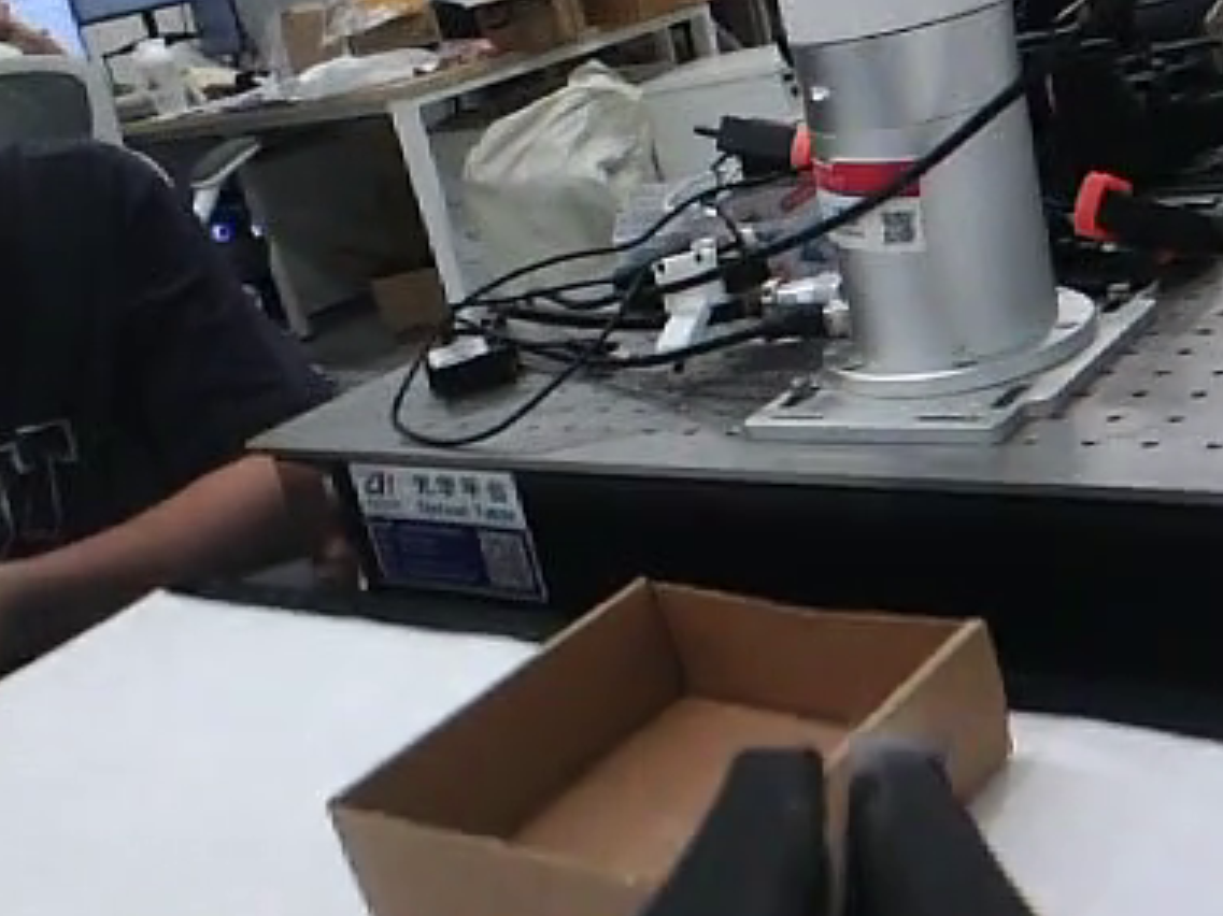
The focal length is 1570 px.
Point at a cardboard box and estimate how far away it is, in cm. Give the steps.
Position in the image: (463, 878)
Edge pixels: (366, 901), (947, 620)
Size in the image = √((947 - 366)² + (901 - 620)²) = 645 px
Actual size ≈ 19.5 cm
Depth = focal length × actual size / size in the image = 1570 × 19.5 / 645 = 47.5 cm
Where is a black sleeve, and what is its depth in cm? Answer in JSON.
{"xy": [204, 372], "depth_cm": 97.0}
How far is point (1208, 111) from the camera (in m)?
0.903
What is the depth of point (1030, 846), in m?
0.458
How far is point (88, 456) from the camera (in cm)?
96.5
